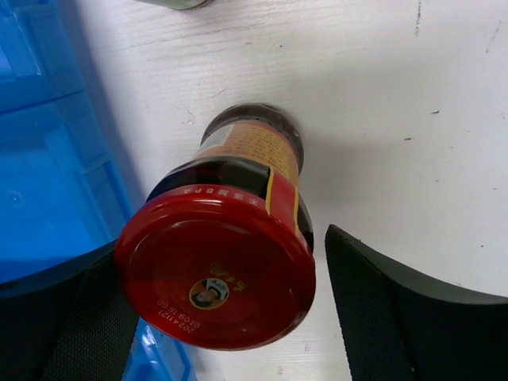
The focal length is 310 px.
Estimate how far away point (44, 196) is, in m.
0.25
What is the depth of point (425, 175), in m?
0.21
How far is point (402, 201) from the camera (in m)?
0.23
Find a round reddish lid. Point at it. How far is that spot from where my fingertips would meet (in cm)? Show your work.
Where the fingertips would meet: pixel (241, 229), depth ≈ 14.9 cm
Round reddish lid: pixel (217, 274), depth ≈ 9.8 cm
Ahead = object depth − fingertip depth = 9.8 − 14.9 = -5.1 cm
Right of the fingertips ≈ -0.5 cm
Down from the fingertips ≈ 0.8 cm
Distance = √(ahead² + right² + down²) = √((-5.1)² + (-0.5)² + 0.8²) = 5.2 cm
